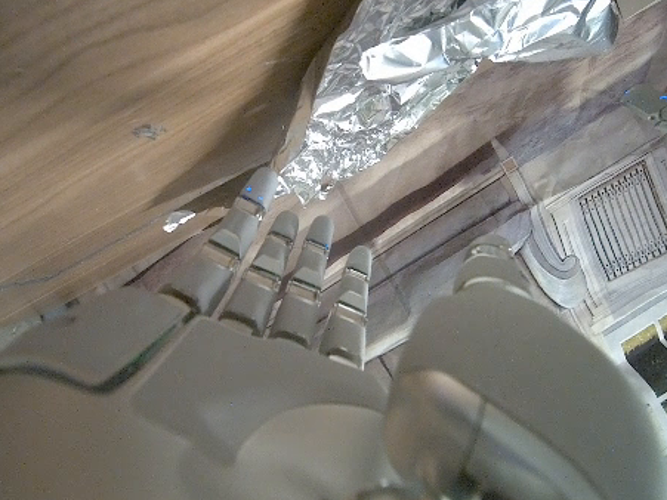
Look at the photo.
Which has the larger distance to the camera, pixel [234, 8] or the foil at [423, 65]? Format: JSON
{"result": "foil at [423, 65]"}
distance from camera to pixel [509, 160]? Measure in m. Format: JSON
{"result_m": 0.689}
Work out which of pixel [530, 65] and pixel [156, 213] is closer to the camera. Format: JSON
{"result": "pixel [156, 213]"}
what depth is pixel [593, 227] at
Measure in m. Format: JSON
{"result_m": 0.709}
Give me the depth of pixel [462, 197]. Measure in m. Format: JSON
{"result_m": 0.691}
